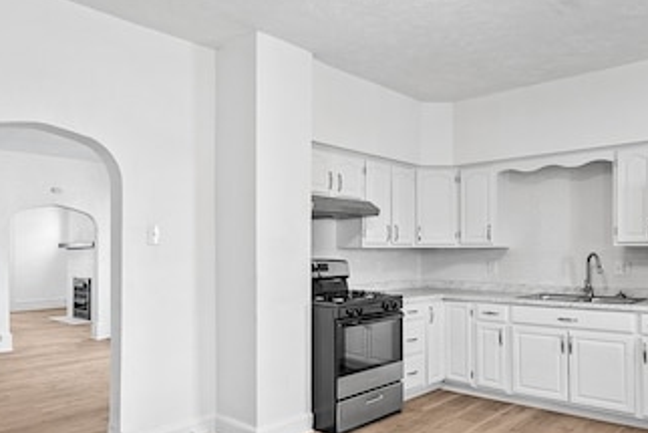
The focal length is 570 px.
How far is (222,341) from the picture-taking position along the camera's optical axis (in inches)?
150

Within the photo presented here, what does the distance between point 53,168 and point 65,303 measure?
5863mm

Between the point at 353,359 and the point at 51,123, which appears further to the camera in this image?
the point at 353,359

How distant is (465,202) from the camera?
5.42 metres

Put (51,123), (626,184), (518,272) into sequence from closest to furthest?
(51,123)
(626,184)
(518,272)

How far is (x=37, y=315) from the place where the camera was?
11327 mm

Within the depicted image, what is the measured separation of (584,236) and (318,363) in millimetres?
2684

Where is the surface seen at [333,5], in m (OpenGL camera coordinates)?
(0.05, 1.20, -3.35)

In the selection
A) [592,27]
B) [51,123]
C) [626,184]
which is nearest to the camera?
[51,123]

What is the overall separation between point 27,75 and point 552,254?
434 centimetres

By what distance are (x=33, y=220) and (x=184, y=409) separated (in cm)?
1057

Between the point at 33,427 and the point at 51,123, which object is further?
the point at 33,427

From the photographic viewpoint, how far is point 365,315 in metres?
4.13

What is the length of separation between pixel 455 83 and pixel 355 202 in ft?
4.56

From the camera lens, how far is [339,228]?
198 inches

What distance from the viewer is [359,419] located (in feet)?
12.9

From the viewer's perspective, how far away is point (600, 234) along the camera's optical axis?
491 centimetres

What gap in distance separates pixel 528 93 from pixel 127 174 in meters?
3.40

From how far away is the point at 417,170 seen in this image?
5.55m

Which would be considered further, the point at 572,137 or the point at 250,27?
the point at 572,137

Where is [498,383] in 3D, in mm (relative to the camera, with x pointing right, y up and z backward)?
(1444, -1400, -4646)

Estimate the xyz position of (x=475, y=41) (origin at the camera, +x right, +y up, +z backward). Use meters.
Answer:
(1.02, 1.16, -3.92)

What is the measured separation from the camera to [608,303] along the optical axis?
4.24m
